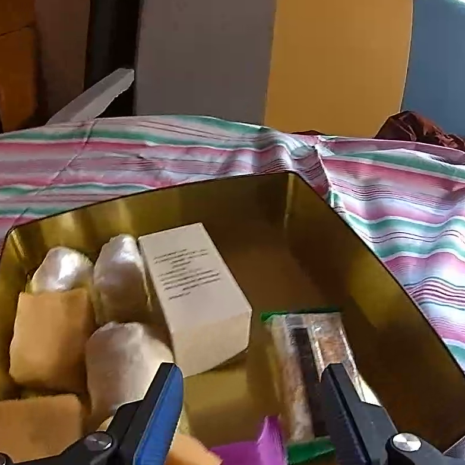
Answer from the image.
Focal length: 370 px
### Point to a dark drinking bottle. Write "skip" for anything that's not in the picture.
skip

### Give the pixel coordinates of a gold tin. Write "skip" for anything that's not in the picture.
(414, 312)

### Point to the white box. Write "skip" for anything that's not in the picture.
(200, 300)

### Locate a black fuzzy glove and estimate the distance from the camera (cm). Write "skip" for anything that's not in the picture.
skip

